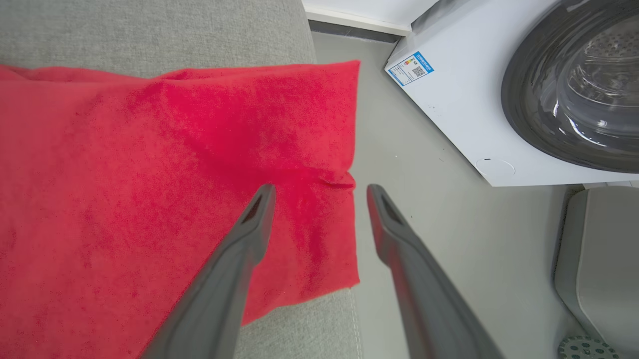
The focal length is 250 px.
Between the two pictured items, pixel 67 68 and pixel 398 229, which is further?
pixel 67 68

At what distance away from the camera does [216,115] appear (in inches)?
5.95

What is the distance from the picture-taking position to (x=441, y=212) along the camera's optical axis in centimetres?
65.4

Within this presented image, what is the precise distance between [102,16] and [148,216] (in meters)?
0.12

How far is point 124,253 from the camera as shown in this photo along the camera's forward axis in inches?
5.15

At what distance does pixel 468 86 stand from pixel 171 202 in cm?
62.6

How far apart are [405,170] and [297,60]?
0.49m

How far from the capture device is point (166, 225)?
13.8cm

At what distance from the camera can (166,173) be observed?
0.468 ft

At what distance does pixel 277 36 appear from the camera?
19.9cm

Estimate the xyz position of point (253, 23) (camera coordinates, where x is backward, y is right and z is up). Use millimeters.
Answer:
(-189, -50, 120)

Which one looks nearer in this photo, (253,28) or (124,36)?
(124,36)

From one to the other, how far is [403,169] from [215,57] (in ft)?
1.77

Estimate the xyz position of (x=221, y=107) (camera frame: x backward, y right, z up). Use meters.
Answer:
(-0.150, -0.059, 0.042)

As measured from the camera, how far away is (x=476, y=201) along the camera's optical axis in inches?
28.19

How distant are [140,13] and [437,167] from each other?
692 millimetres

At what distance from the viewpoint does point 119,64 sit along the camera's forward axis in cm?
14.0

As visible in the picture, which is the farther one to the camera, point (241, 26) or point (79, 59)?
point (241, 26)

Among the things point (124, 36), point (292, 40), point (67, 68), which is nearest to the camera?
point (67, 68)

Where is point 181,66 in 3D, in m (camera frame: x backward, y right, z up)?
(-0.157, -0.088, 0.072)

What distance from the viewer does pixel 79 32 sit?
5.20 inches

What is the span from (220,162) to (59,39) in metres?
0.11

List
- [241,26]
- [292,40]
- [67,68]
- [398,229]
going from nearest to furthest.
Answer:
[398,229], [67,68], [241,26], [292,40]
